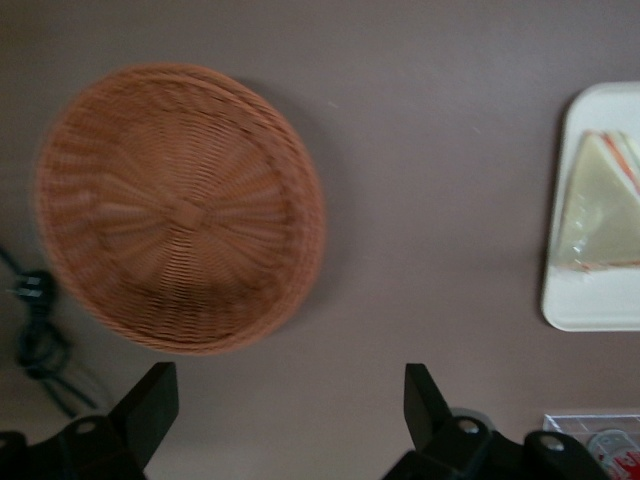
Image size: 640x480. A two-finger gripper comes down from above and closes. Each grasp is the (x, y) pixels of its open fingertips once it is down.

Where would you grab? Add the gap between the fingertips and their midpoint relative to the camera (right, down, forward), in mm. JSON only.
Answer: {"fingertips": [[10, 290], [62, 292]], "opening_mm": 63, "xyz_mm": [-337, 55, 454]}

